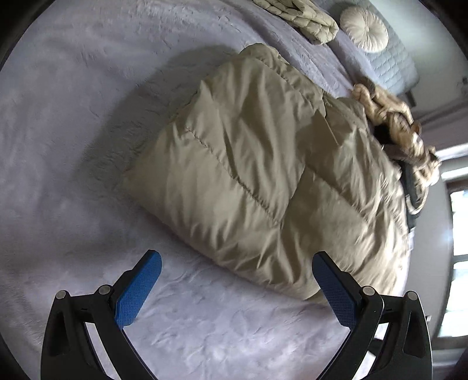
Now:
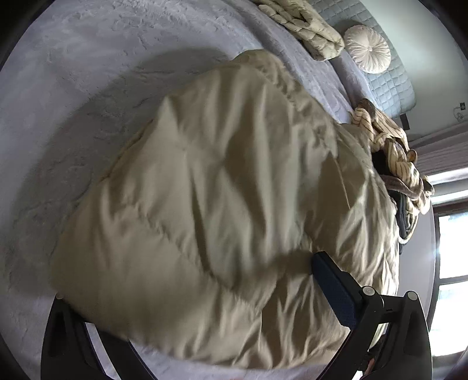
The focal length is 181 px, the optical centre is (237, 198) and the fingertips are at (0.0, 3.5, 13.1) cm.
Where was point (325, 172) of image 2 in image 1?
[315, 123]
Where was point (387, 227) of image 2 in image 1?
[382, 174]
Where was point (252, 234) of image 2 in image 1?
[264, 157]
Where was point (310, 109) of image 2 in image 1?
[299, 82]
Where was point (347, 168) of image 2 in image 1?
[336, 123]
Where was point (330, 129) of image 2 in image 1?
[318, 96]
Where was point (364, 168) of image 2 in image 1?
[351, 124]
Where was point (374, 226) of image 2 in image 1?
[366, 168]
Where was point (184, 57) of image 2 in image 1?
[202, 53]
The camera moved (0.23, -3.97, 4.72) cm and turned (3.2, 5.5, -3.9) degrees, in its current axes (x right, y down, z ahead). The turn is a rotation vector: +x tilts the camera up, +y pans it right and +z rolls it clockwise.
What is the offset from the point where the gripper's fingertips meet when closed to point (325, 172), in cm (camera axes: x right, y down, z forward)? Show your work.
Match in image 1: (315, 123)
Lens distortion: too large to triangulate
Depth by eye ≈ 11.1 cm
Right of the camera ≈ 6.0 cm
Down from the camera ≈ -1.8 cm
From the fingertips = (right, down, depth) − fingertips = (6.0, -1.8, 11.1) − (0.0, 3.5, 13.1) = (6.0, -5.3, -2.0) cm
If I closed now, would that point be between the fingertips? no
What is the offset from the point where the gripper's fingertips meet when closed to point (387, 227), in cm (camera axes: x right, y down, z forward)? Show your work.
Match in image 1: (382, 174)
Lens distortion: too large to triangulate
Depth by eye ≈ 14.3 cm
Right of the camera ≈ 16.3 cm
Down from the camera ≈ 3.1 cm
From the fingertips = (right, down, depth) − fingertips = (16.3, 3.1, 14.3) − (0.0, 3.5, 13.1) = (16.3, -0.4, 1.2) cm
If I closed now, would that point be between the fingertips? no
